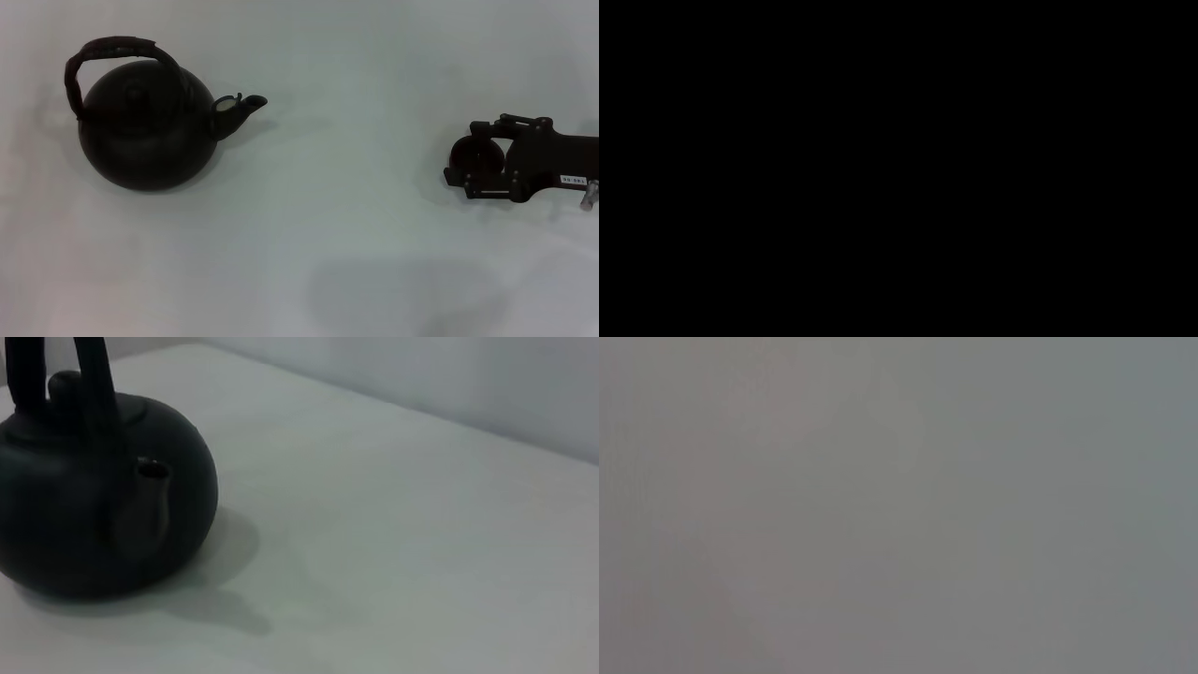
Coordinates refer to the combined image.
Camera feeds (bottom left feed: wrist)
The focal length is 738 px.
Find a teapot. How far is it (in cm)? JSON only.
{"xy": [84, 511], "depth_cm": 34.3}
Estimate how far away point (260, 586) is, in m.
0.386
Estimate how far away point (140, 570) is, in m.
0.368
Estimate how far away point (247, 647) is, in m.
0.342
